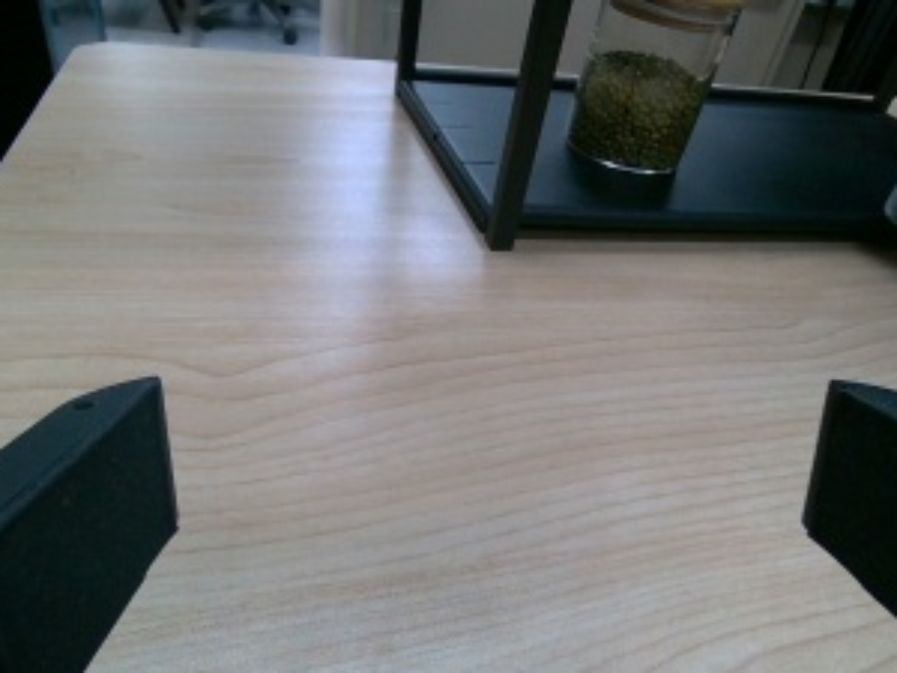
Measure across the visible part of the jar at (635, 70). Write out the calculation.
Real span ≈ 6.1 cm
Edge pixels: (588, 55), (704, 94)
Apparent span = √((704 − 588)² + (94 − 55)²) = 122 px
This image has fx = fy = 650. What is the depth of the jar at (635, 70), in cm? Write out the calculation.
Distance = focal length × real span ÷ apparent span = 650 × 6.1 ÷ 122 = 32.5 cm
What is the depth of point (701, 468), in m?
0.19
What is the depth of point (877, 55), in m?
1.32
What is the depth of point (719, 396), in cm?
21.3
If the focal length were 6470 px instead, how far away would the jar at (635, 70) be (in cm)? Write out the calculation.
Distance = focal length × real span ÷ apparent span = 6470 × 6.1 ÷ 122 = 323.5 cm
